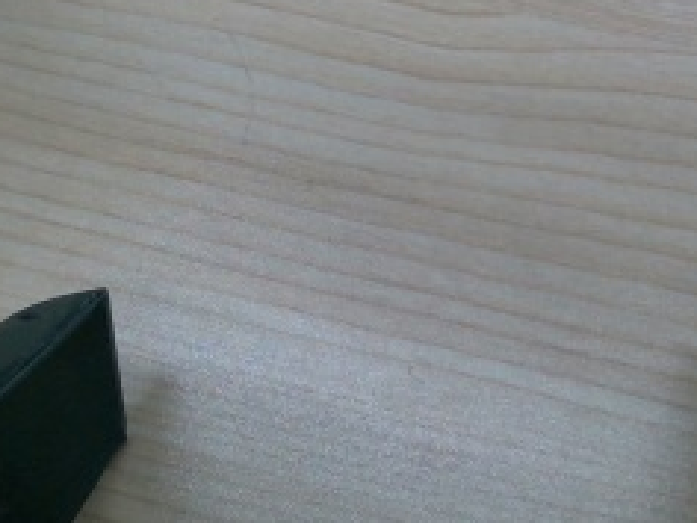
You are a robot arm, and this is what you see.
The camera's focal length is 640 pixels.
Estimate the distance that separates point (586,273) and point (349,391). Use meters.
around 0.058 m
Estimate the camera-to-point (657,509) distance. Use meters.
around 0.119 m
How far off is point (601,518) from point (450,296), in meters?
around 0.053 m
